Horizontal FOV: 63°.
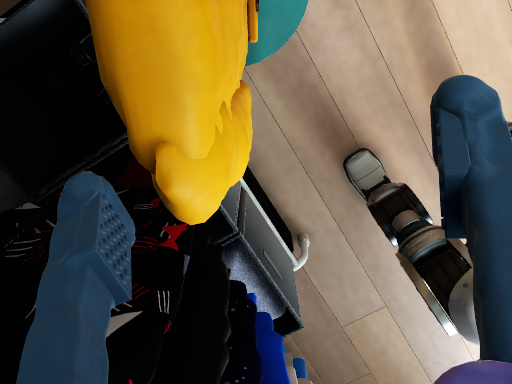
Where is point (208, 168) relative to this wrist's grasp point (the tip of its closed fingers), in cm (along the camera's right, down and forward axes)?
(-3.5, -0.6, 13.8)

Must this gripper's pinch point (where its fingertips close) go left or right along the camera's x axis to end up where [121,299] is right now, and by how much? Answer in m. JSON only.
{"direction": "left", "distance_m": 0.041}

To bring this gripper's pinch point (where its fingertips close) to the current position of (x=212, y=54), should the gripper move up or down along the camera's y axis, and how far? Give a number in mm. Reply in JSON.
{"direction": "up", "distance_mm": 65}

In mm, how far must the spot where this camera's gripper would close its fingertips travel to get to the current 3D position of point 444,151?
56

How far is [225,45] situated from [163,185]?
0.318 feet

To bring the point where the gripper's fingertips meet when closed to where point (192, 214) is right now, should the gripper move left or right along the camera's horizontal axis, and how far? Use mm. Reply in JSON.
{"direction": "left", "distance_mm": 47}

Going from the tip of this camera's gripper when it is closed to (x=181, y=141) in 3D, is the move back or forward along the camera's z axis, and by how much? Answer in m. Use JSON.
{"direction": "forward", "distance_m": 0.109}

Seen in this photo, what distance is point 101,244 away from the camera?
0.360 ft

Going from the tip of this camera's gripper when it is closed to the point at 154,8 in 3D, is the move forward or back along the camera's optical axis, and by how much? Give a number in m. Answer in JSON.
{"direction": "forward", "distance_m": 0.059}

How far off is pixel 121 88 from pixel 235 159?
147 mm

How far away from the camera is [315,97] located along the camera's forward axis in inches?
51.93

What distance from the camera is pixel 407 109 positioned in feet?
4.365

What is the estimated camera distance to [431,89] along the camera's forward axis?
4.293 feet

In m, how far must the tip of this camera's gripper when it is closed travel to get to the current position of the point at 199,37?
0.110

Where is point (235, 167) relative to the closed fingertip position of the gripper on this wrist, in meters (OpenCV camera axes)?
(-0.021, -0.012, 0.228)

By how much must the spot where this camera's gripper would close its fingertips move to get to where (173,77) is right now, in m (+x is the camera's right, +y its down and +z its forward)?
(-0.047, -0.051, 0.083)

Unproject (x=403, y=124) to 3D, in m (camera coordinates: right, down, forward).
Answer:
(0.477, -0.218, 1.347)

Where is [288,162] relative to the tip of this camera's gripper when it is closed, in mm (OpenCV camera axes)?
(105, -89, 1258)

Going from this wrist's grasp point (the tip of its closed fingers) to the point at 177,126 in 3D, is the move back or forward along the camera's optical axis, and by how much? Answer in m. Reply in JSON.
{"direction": "forward", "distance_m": 0.102}
